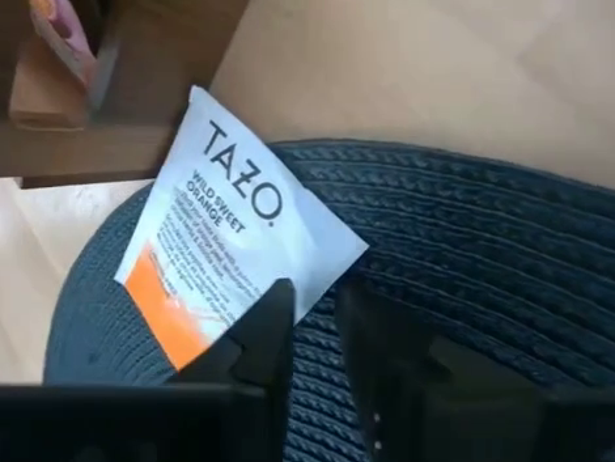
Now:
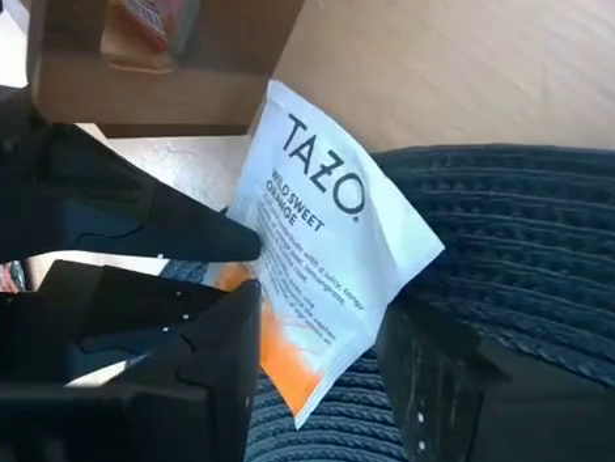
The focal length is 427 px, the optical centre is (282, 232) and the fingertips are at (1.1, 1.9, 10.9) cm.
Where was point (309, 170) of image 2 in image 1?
[231, 176]
